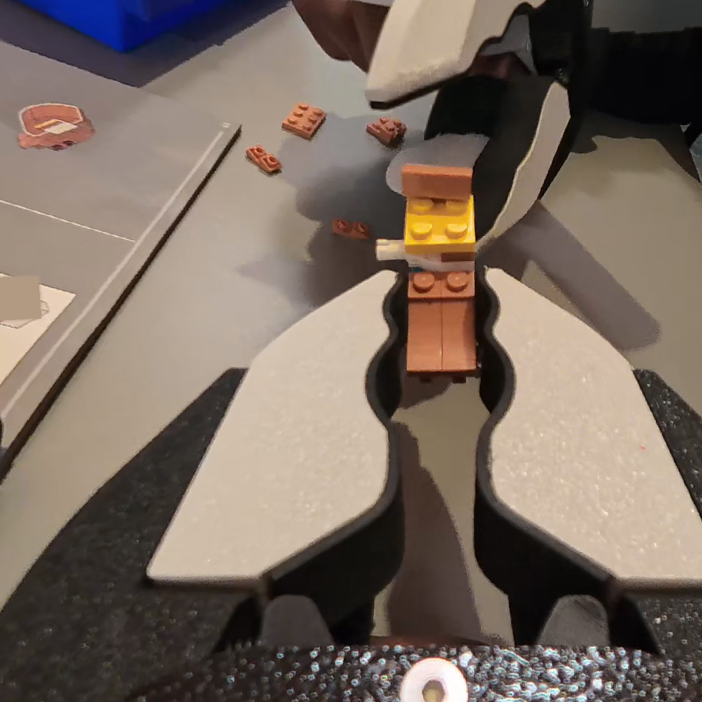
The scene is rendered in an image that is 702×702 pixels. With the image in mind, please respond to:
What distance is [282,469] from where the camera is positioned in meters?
0.08

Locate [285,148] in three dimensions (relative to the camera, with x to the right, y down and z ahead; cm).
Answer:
(-2.9, -10.3, 28.0)

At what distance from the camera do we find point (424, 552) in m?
0.18

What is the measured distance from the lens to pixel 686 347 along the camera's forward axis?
25.3 cm

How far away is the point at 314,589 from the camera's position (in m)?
0.07

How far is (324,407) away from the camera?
0.09 m

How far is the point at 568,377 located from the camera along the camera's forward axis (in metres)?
0.09

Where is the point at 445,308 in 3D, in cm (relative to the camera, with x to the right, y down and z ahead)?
(2.4, -1.0, 12.6)

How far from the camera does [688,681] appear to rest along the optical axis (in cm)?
4.7

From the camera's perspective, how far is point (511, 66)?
194mm

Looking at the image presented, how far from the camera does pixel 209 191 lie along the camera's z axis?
0.25 m
